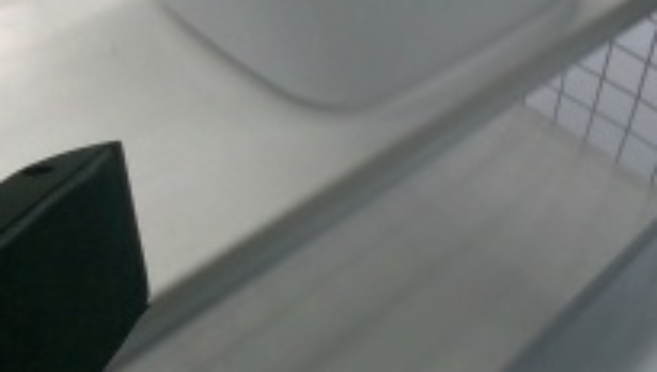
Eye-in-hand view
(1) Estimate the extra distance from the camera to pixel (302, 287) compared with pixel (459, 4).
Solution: approx. 19.9 cm
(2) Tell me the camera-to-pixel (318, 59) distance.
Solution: approx. 16.4 cm
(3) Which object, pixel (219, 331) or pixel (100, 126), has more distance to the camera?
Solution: pixel (219, 331)
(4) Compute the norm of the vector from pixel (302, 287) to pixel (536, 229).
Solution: approx. 13.5 cm
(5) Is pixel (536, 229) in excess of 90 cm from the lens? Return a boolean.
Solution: false
